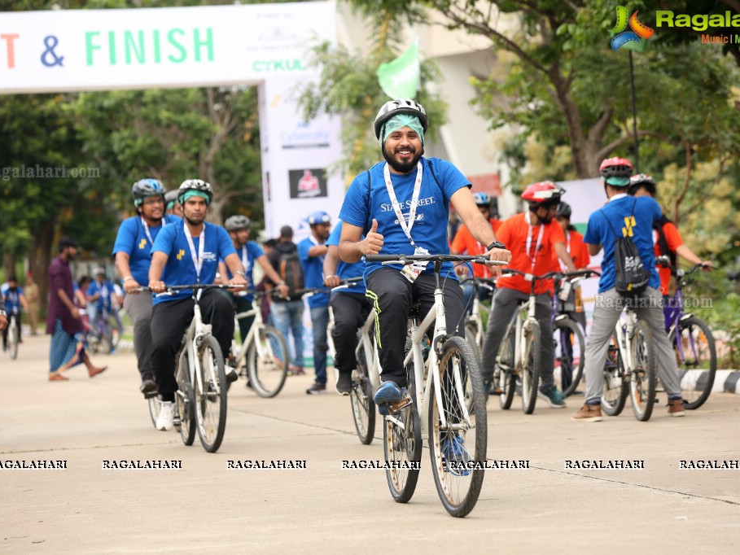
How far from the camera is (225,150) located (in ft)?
134

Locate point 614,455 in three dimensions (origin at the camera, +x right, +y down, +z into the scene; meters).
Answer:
(1.53, 1.12, 8.20)

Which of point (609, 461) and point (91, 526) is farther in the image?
point (609, 461)

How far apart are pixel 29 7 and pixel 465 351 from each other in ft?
123

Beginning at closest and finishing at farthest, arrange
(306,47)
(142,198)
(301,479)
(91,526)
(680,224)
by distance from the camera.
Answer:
(91,526) → (301,479) → (142,198) → (306,47) → (680,224)

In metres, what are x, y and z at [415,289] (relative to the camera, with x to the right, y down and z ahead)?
(0.24, 0.06, 6.83)

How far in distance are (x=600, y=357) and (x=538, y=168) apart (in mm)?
20686

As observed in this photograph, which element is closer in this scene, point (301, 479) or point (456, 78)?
point (301, 479)

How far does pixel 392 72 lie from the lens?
19.3 m

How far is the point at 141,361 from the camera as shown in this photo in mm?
11568

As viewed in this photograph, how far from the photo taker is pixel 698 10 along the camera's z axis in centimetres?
1301

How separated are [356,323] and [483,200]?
132 inches

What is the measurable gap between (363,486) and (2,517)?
1.97m

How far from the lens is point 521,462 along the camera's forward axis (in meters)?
8.03

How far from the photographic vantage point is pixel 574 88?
17620 mm

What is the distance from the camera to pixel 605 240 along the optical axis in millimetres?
10405

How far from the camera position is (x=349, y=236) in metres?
7.06

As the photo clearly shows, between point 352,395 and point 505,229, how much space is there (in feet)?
8.89

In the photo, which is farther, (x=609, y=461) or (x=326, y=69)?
(x=326, y=69)

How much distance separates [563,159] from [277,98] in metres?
10.3

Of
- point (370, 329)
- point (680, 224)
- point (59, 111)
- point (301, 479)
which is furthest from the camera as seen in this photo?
point (59, 111)

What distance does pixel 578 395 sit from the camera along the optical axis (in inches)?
518

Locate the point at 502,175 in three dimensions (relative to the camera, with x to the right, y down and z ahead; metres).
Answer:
(3.72, -2.87, 36.67)
